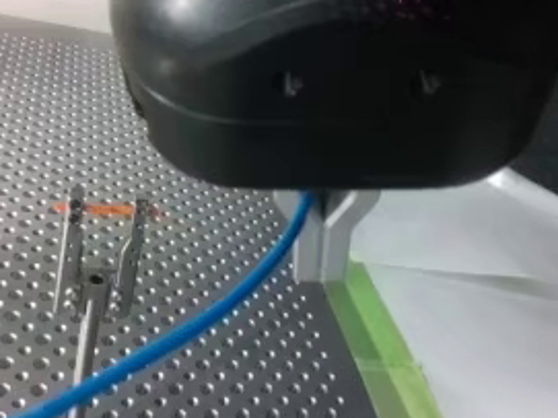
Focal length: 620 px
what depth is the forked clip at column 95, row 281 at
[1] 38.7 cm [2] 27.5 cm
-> [2]
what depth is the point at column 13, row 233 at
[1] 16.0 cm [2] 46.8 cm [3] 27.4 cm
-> [2]
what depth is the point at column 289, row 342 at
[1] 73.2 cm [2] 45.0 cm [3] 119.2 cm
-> [2]
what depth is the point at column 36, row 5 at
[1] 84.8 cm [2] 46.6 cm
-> [1]
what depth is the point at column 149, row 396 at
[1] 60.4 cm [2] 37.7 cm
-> [2]
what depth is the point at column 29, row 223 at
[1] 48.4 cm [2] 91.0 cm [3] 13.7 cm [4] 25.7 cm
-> [1]
